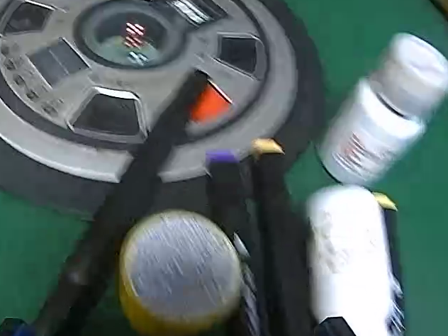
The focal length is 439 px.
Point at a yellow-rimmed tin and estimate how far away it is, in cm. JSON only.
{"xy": [181, 273], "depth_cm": 14.0}
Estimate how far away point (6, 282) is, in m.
0.159
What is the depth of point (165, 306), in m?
0.134
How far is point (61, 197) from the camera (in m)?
0.178
